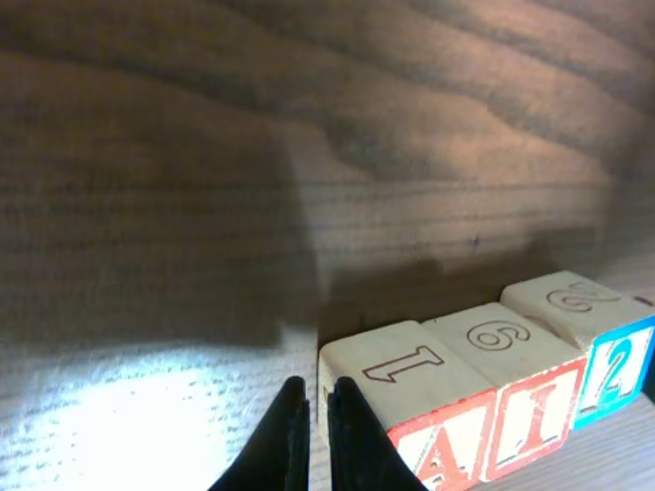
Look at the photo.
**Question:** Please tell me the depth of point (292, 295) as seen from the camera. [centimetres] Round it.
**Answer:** The depth is 10 cm.

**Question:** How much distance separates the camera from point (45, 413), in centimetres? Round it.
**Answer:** Somewhere near 9 cm.

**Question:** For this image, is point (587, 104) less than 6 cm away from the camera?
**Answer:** no

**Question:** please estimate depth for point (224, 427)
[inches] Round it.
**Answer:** Roughly 4 in.

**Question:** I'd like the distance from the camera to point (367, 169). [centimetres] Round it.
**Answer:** Depth: 10 cm.

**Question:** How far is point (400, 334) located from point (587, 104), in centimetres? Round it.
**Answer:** The distance is about 8 cm.

